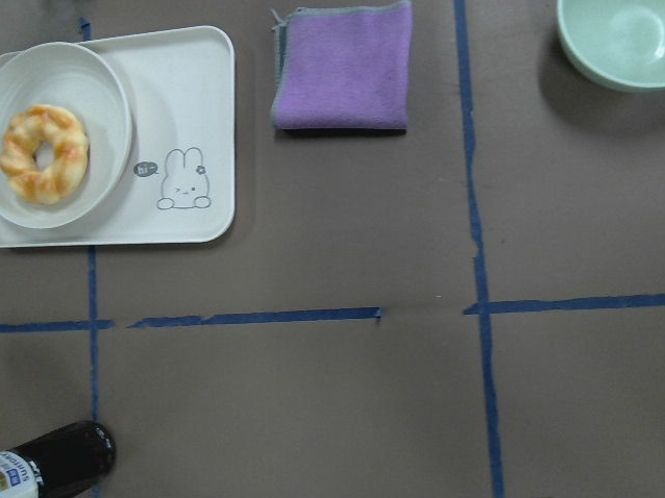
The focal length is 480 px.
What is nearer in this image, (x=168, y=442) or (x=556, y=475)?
(x=556, y=475)

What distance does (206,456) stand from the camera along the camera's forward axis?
0.47 meters

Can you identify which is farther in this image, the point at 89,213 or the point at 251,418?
the point at 89,213

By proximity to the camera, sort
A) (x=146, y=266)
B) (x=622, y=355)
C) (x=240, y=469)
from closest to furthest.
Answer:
1. (x=622, y=355)
2. (x=240, y=469)
3. (x=146, y=266)

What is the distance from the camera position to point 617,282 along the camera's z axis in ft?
1.31

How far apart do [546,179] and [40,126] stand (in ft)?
1.64

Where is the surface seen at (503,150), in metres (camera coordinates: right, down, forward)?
(0.153, -0.088, 0.429)

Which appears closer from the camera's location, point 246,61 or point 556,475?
point 556,475

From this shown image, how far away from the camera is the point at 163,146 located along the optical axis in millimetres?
502

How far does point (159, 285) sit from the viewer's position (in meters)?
0.49

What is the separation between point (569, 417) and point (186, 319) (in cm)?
36.2

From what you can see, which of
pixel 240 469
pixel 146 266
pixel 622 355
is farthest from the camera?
pixel 146 266

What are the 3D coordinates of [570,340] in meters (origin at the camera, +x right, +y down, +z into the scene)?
(0.201, 0.077, 0.405)

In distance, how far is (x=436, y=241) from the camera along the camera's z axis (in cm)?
43.6

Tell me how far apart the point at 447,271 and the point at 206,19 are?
0.36 m

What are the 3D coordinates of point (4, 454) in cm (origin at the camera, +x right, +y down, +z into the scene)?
(-27.1, 17.0, 39.7)

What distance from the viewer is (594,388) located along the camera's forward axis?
39.8cm

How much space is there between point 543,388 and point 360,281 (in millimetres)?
181

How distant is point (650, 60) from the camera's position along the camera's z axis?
0.40m

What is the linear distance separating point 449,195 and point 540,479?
253mm

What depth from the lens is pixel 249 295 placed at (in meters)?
0.47

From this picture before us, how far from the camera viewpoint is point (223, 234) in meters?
0.48

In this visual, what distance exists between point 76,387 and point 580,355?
491 millimetres
